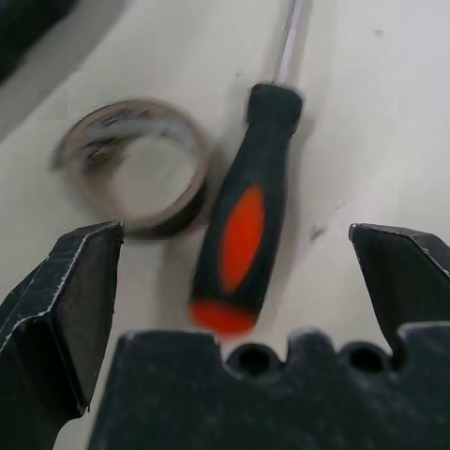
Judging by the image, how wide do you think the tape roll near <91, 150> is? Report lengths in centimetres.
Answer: 5.8 cm wide.
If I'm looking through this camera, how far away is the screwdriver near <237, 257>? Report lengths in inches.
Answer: The screwdriver near <237, 257> sits about 4.8 in away.
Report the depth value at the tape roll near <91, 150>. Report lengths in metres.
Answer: 0.140 m from the camera.
